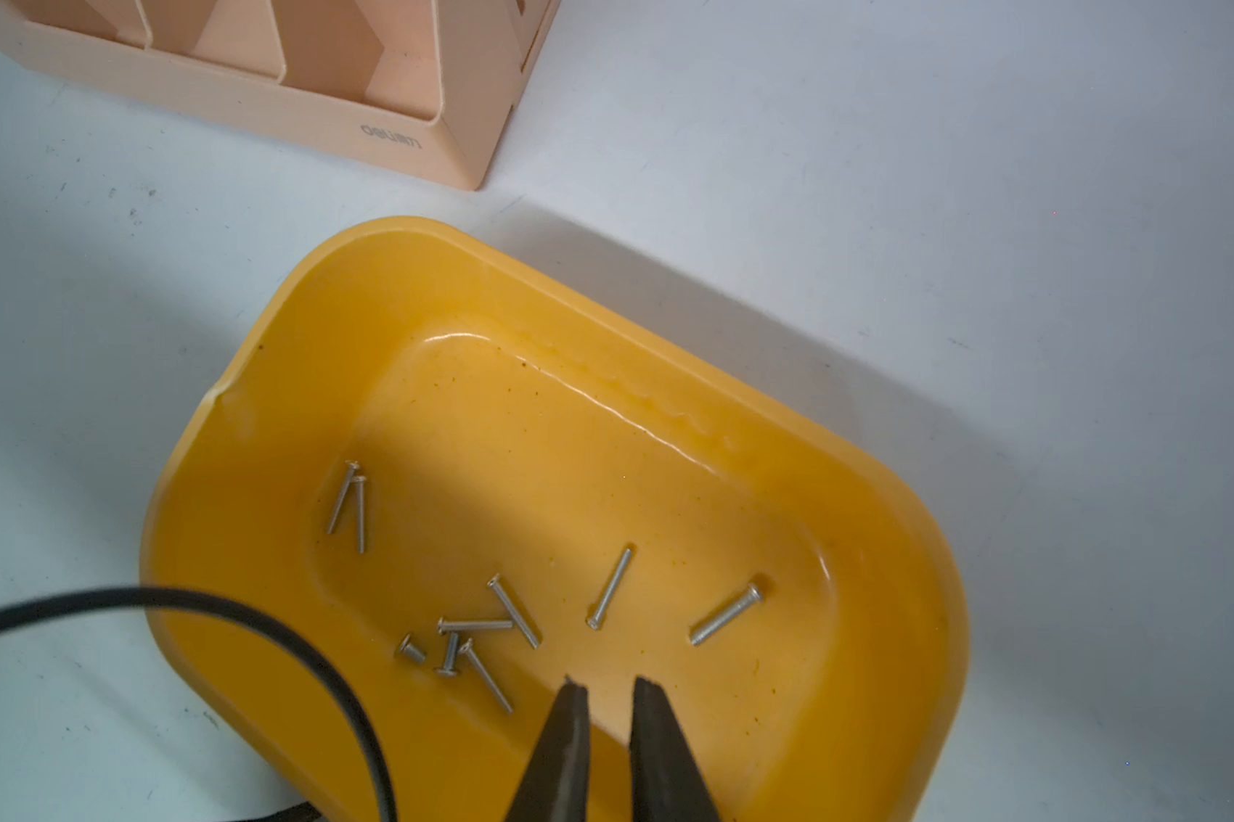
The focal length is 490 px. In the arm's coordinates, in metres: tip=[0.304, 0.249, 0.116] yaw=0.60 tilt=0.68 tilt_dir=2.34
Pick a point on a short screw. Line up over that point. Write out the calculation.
Short screw: at (705, 630)
Where the gripper would land: (635, 623)
Gap right in the image ~ 0.028 m
Gap up in the image ~ -0.002 m
Image right, in the arm's axes = (cos(yaw), sin(yaw)) = (cos(0.60), sin(0.60)) = (0.825, 0.565)
Image up, in the arm's axes = (-sin(yaw), cos(yaw)) = (-0.565, 0.825)
Move = gap right * image right + gap up * image up = 0.028 * (0.825, 0.565) + (-0.002) * (-0.565, 0.825) = (0.024, 0.014) m
Goal = tip + move = (0.304, 0.249) + (0.024, 0.014) = (0.328, 0.263) m
Length of the move = sqrt(0.024**2 + 0.014**2) = 0.028 m
Already lined up (within 0.02 m)? 0.028 >= 0.02, so no
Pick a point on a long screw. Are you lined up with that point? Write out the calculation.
Long screw: at (607, 593)
Where the gripper would land: (635, 623)
Gap right in the image ~ -0.011 m
Gap up in the image ~ 0.010 m
Image right, in the arm's axes = (cos(yaw), sin(yaw)) = (cos(0.60), sin(0.60)) = (0.825, 0.565)
Image up, in the arm's axes = (-sin(yaw), cos(yaw)) = (-0.565, 0.825)
Move = gap right * image right + gap up * image up = -0.011 * (0.825, 0.565) + 0.010 * (-0.565, 0.825) = (-0.015, 0.002) m
Goal = tip + move = (0.304, 0.249) + (-0.015, 0.002) = (0.289, 0.251) m
Length of the move = sqrt((-0.015)**2 + 0.002**2) = 0.015 m
Lined up (within 0.02 m)? 0.015 < 0.02, so yes
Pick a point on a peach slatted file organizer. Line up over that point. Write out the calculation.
Peach slatted file organizer: at (390, 83)
Where the gripper would land: (635, 623)
Gap right in the image ~ -0.130 m
Gap up in the image ~ 0.254 m
Image right, in the arm's axes = (cos(yaw), sin(yaw)) = (cos(0.60), sin(0.60)) = (0.825, 0.565)
Image up, in the arm's axes = (-sin(yaw), cos(yaw)) = (-0.565, 0.825)
Move = gap right * image right + gap up * image up = -0.130 * (0.825, 0.565) + 0.254 * (-0.565, 0.825) = (-0.251, 0.136) m
Goal = tip + move = (0.304, 0.249) + (-0.251, 0.136) = (0.053, 0.385) m
Length of the move = sqrt((-0.251)**2 + 0.136**2) = 0.285 m
Already lined up (within 0.02 m)? 0.285 >= 0.02, so no
